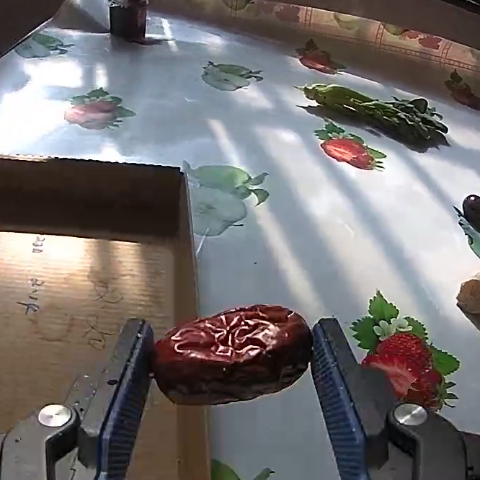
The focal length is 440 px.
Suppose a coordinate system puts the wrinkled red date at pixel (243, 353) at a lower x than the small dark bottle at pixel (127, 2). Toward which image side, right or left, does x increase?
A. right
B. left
B
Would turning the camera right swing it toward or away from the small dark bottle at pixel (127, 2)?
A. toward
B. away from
B
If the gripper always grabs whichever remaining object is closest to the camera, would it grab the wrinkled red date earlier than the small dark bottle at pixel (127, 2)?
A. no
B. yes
B
